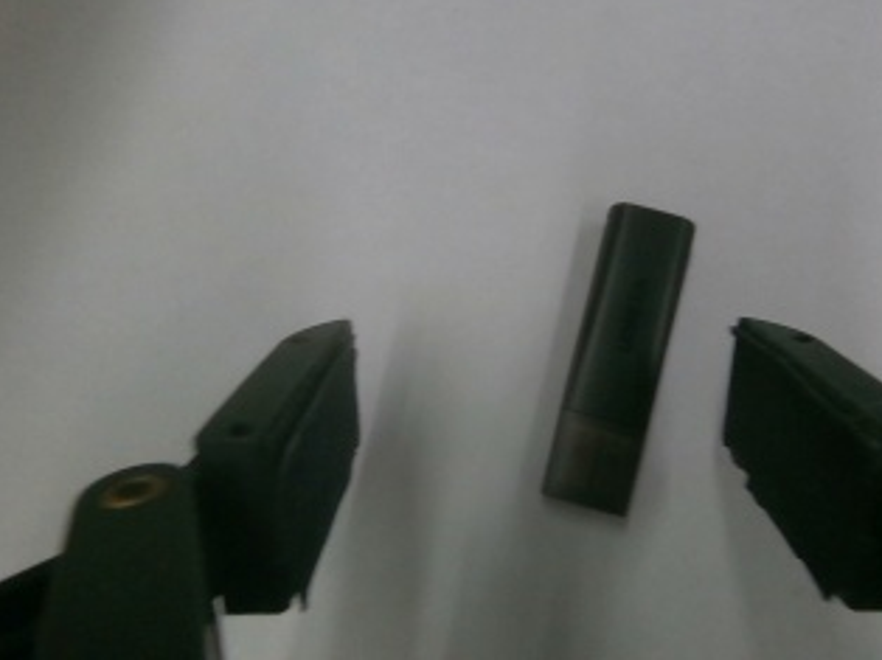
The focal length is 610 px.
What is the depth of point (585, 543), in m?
0.115
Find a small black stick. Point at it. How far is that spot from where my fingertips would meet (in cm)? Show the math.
Where the fingertips would meet: pixel (535, 363), depth ≈ 11.4 cm
Small black stick: pixel (619, 358), depth ≈ 12.0 cm
Ahead = object depth - fingertip depth = 12.0 - 11.4 = 0.6 cm
Right of the fingertips ≈ 1.7 cm
Down from the fingertips ≈ -0.1 cm
Straight-line distance = √(ahead² + right² + down²) = √(0.6² + 1.7² + (-0.1)²) = 1.8 cm
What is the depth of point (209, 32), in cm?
15.0
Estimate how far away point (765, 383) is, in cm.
8.7
